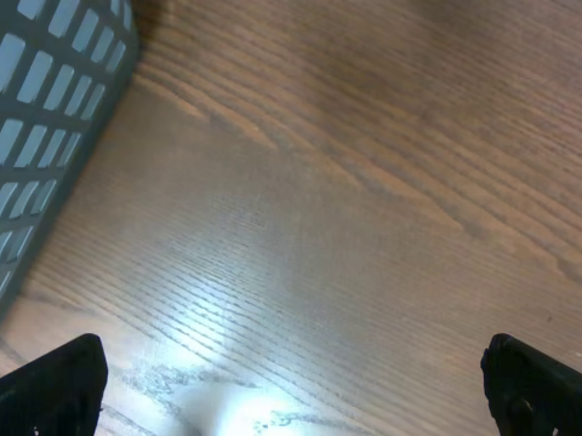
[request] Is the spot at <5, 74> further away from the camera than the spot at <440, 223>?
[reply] no
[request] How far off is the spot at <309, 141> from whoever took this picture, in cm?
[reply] 31.2 cm
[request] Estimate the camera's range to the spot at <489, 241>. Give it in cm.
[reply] 31.3 cm
